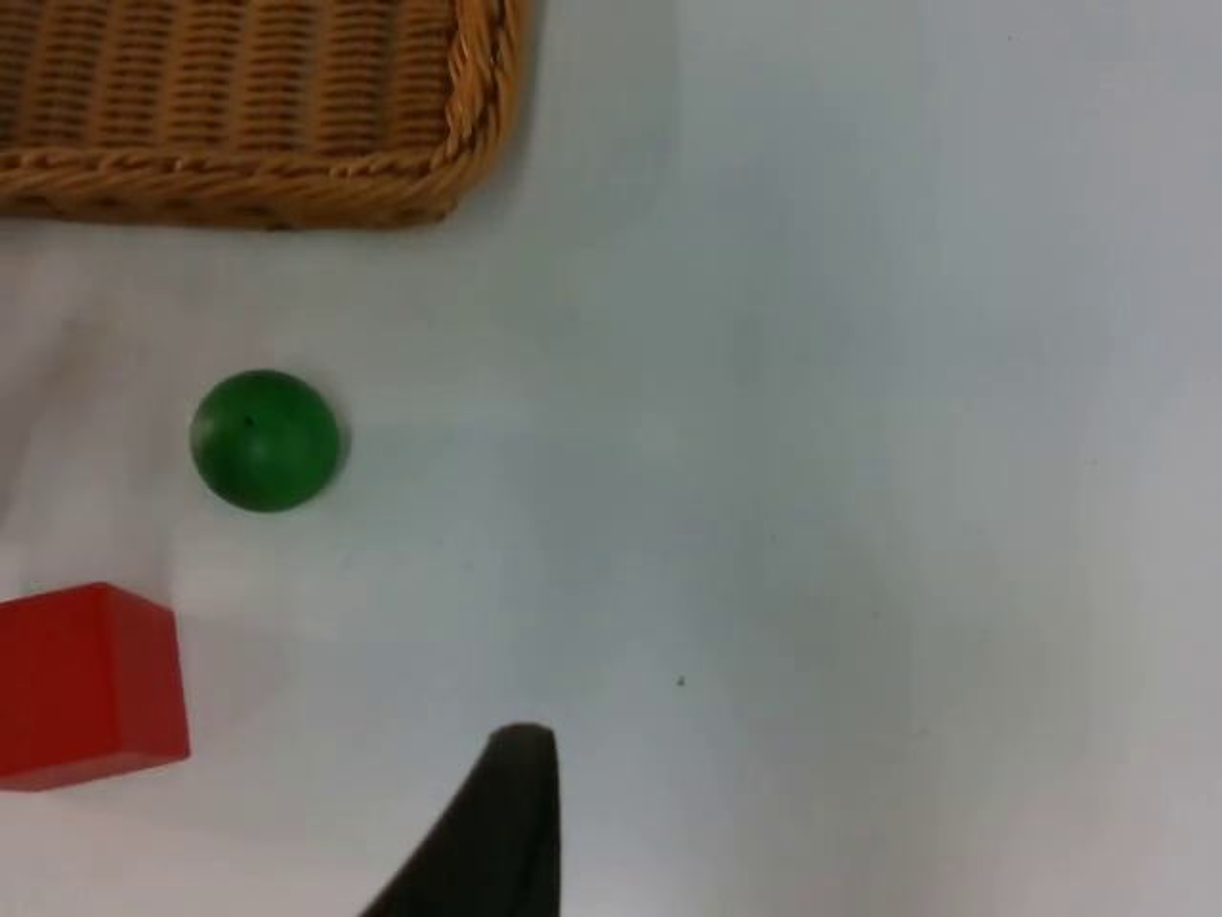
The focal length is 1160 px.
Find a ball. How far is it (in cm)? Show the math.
Location: (266, 440)
Edge pixels: (209, 392), (321, 490)
Size in the image = √((321 - 209)² + (490 - 392)²) = 149 px
True size ≈ 4.4 cm
Distance from the camera = focal length × true size / size in the image = 1160 × 4.4 / 149 = 34.3 cm
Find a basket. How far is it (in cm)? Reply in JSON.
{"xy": [289, 134], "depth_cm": 41.0}
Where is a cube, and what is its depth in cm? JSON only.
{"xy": [86, 684], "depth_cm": 31.8}
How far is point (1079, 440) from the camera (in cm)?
38.0
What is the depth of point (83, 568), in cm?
38.0
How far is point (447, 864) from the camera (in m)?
0.09
